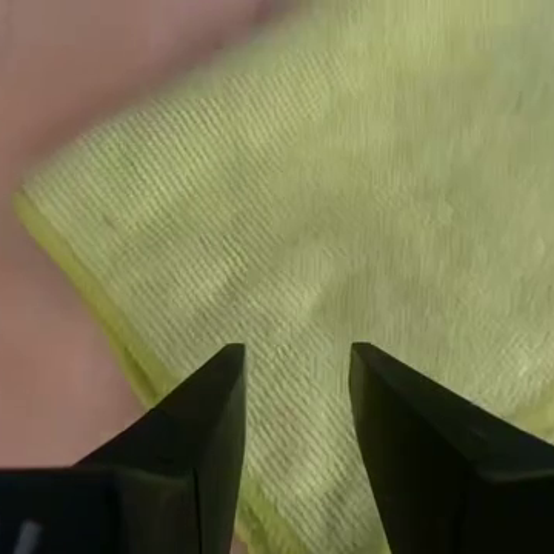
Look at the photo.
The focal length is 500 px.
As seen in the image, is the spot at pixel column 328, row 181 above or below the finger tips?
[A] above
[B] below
[A] above
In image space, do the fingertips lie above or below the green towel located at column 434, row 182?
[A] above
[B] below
[B] below
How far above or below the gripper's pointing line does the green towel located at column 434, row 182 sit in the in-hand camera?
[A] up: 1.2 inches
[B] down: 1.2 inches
[A] up: 1.2 inches
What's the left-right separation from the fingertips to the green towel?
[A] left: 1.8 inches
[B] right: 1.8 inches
[B] right: 1.8 inches
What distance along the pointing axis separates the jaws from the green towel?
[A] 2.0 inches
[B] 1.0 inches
[A] 2.0 inches
